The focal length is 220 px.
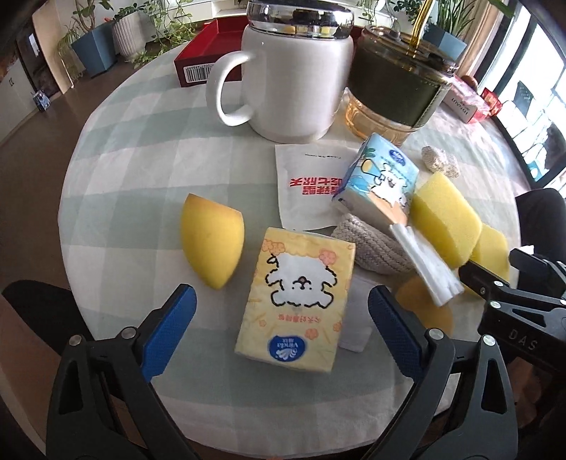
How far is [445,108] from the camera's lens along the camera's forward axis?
0.261 m

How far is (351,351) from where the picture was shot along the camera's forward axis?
0.402 ft

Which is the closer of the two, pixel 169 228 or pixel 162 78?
pixel 169 228

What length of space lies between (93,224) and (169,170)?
3.61 inches

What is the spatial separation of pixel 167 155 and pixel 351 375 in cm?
23.3

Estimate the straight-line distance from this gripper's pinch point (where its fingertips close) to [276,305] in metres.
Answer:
0.024

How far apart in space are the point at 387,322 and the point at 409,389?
94 mm

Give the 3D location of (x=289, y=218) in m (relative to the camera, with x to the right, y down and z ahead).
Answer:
(0.005, -0.005, 0.152)

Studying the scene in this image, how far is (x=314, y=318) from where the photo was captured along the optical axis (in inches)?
4.13

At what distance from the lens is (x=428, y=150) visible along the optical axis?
17.7cm

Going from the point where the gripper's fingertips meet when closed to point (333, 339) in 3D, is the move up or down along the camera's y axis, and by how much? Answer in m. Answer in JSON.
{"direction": "down", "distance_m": 0.024}

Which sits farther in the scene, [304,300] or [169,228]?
[169,228]

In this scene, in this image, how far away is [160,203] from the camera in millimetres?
156

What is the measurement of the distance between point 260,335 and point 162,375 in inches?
3.30

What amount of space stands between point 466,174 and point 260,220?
26.3cm

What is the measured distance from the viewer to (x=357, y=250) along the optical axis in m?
0.131

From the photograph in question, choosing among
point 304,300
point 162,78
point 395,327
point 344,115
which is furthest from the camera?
point 162,78

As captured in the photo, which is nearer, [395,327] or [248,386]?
[395,327]

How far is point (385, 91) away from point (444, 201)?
97 mm

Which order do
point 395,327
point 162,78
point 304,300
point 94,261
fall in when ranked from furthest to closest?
point 162,78 > point 94,261 > point 304,300 > point 395,327

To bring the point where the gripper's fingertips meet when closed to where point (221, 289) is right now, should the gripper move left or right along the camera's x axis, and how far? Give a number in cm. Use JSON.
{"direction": "left", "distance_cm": 3.9}

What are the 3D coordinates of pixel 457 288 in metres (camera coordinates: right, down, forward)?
(0.109, 0.038, 0.098)

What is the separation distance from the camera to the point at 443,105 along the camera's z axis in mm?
265

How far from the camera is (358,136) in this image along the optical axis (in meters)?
0.197

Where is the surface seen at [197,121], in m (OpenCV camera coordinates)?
(-0.086, -0.107, 0.195)

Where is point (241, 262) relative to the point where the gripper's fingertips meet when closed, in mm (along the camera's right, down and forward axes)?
(-27, -11, 13)

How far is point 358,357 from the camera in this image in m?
0.121
